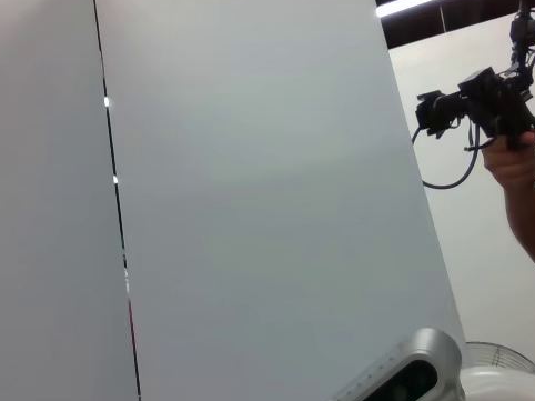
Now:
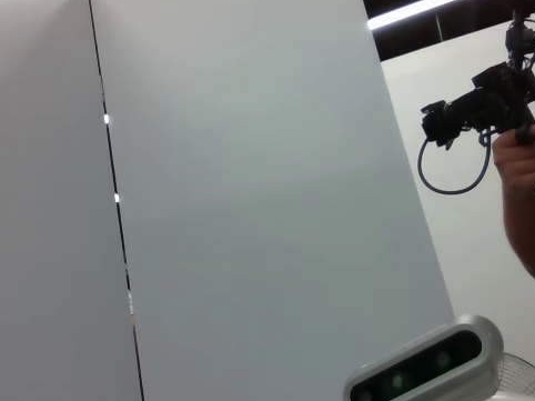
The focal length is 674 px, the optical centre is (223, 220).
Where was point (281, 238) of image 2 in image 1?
[280, 222]
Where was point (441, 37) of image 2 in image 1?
[444, 28]
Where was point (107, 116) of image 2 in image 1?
[107, 98]
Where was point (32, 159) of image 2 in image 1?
[28, 135]
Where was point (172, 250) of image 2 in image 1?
[169, 232]
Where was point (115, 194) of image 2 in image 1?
[114, 176]
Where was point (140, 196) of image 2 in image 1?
[138, 176]
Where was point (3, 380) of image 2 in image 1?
out of view
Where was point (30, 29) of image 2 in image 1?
[29, 2]
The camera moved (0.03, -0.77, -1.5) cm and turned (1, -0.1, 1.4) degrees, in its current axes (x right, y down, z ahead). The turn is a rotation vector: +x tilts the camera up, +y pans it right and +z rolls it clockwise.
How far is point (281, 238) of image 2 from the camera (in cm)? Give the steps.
Same point in image 1: (280, 222)
Lens distortion: small
Without the rotation = (280, 222) rotated by (-1, 0.1, -1.4) degrees = (281, 232)
Parallax in y = 232 - 238 = -6 px, too small to triangulate
Estimated depth: about 90.0 cm
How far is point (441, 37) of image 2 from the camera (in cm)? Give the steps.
Same point in image 1: (444, 28)
Lens distortion: small
Without the rotation = (444, 28) rotated by (-1, 0.1, -1.4) degrees = (440, 35)
Parallax in y = 35 - 37 = -2 px, too small to triangulate
Estimated depth: about 390.2 cm
